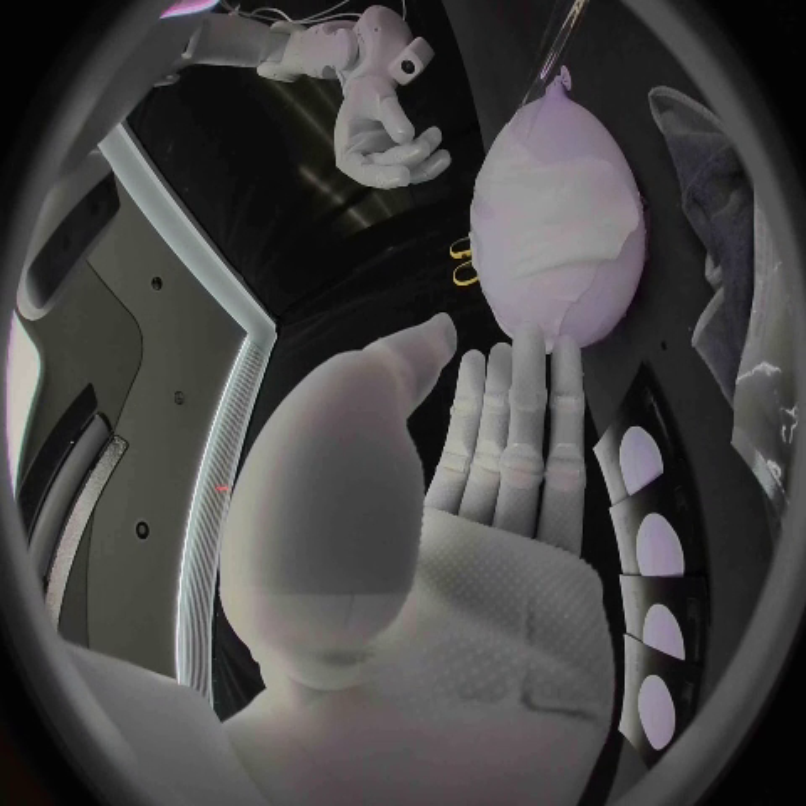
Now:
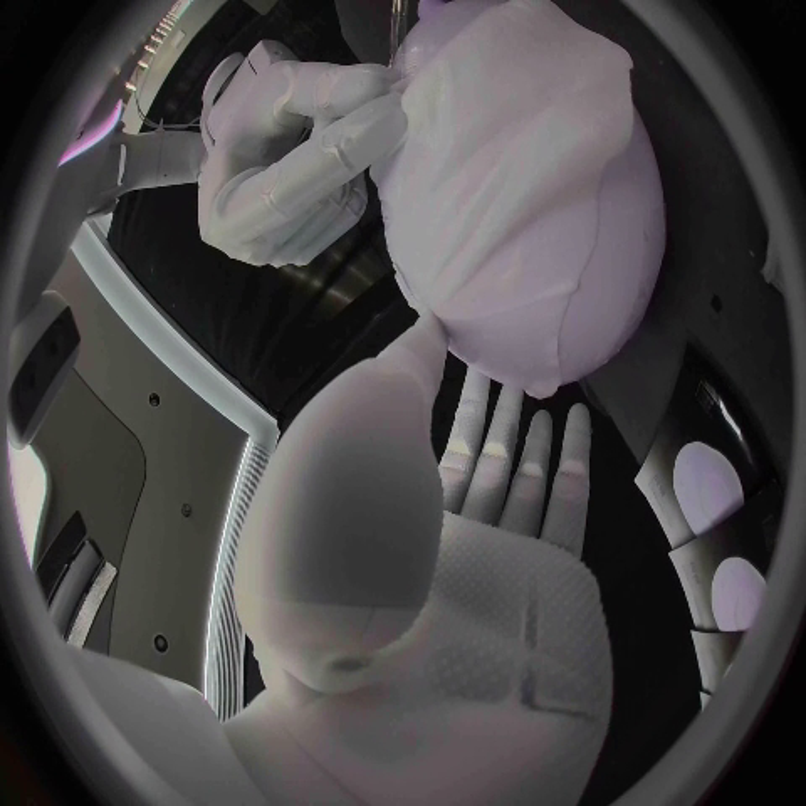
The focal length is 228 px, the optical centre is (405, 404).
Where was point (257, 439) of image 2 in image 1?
[255, 339]
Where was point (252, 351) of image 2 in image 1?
[262, 251]
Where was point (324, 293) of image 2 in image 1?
[344, 211]
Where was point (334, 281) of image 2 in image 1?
[356, 202]
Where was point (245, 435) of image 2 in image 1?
[243, 333]
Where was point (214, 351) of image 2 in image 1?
[221, 244]
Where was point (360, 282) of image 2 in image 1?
[380, 211]
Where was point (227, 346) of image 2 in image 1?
[236, 241]
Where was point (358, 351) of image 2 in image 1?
[367, 278]
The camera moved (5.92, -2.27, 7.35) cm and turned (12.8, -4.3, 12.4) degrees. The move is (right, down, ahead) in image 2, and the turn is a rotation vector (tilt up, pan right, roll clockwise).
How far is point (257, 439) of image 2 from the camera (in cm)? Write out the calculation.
Match in image 1: (255, 339)
Lens distortion: too large to triangulate
Depth by eye ≈ 143.4 cm
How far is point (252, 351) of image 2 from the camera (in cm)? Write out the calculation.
Match in image 1: (262, 251)
Lens distortion: too large to triangulate
Depth by eye ≈ 126.6 cm
